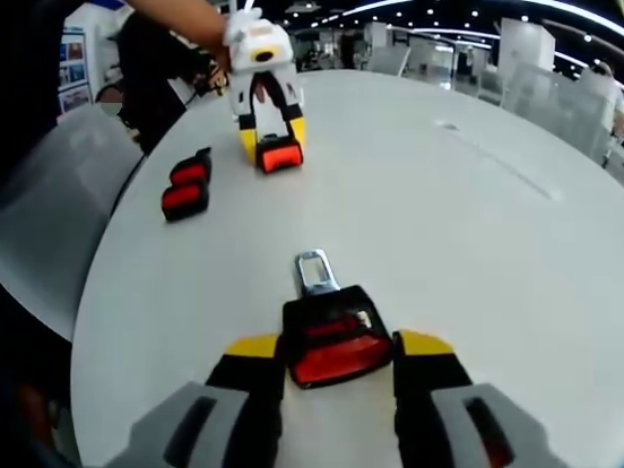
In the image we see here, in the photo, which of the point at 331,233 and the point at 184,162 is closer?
the point at 331,233

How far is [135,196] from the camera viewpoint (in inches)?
11.47

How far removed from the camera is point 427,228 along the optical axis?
0.185 metres

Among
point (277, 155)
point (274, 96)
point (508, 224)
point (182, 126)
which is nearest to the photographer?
point (508, 224)

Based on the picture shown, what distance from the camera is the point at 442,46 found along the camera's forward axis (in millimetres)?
3793

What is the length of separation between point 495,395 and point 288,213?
0.658 ft

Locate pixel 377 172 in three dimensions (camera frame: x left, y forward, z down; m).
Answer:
(-0.073, 0.258, -0.070)

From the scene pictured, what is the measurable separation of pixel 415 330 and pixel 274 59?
0.990 feet

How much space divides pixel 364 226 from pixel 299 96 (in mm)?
202

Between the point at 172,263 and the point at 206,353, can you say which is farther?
the point at 172,263

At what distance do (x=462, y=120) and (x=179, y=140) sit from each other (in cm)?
67.0

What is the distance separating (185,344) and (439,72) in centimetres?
633.4

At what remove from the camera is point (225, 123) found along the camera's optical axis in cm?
50.3

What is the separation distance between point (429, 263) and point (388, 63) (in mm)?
1649

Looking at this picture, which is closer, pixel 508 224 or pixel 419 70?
pixel 508 224

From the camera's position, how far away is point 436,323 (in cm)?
12.4

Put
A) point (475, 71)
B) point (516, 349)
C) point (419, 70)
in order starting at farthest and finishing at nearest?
point (419, 70), point (475, 71), point (516, 349)

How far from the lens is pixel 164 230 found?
218mm

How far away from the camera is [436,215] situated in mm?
196

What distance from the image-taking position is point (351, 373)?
0.095 metres

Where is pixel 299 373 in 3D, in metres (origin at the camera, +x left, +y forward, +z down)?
(0.007, 0.094, 0.062)

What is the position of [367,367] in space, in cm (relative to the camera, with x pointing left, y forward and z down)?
(-2.5, 9.5, 6.2)

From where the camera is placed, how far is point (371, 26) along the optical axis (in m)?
4.082
